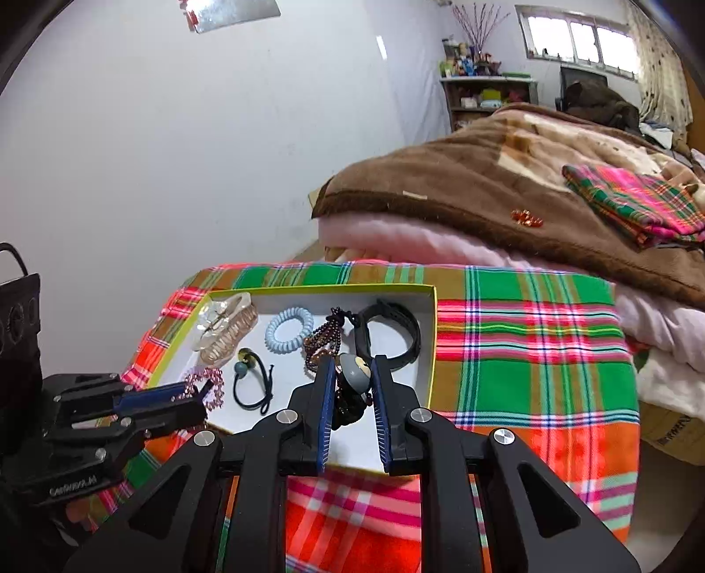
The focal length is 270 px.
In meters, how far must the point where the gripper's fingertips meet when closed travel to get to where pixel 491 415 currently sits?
0.109

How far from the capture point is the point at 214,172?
800 mm

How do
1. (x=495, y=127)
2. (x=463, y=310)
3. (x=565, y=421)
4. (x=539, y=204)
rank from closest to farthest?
1. (x=565, y=421)
2. (x=463, y=310)
3. (x=539, y=204)
4. (x=495, y=127)

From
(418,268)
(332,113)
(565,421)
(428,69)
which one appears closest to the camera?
(565,421)

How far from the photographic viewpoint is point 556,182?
16.43 inches

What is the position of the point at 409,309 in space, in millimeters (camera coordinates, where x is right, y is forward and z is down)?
(51, 231, 11)

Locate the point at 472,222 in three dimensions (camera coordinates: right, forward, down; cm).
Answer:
(16.6, 33.4, -10.0)

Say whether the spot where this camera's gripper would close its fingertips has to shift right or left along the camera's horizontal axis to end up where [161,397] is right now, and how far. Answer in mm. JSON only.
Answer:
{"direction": "left", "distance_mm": 113}

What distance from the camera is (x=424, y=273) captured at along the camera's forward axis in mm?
271

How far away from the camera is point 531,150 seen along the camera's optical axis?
0.491m

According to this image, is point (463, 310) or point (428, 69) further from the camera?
point (428, 69)

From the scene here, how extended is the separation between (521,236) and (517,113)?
42.71 inches

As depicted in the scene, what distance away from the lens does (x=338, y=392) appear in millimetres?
112

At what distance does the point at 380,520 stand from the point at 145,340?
0.410 metres

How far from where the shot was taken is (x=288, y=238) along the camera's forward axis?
1.135m

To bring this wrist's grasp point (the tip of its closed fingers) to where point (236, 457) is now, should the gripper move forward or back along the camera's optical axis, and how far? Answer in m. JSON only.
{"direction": "back", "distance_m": 0.066}

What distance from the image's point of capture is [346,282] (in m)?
0.298

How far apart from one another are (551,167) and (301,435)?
70.8cm

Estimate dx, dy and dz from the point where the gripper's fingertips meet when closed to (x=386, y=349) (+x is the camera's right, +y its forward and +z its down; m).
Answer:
(0.029, 0.093, 0.008)

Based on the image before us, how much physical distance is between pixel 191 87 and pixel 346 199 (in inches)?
30.47

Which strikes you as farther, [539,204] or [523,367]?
[539,204]

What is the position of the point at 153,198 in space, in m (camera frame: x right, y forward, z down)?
(-0.639, 0.673, -0.317)

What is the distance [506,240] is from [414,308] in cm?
19.2

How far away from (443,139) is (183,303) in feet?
2.109

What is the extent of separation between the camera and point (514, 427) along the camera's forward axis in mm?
143

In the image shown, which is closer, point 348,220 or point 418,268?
point 418,268

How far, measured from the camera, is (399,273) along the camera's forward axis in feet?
0.927
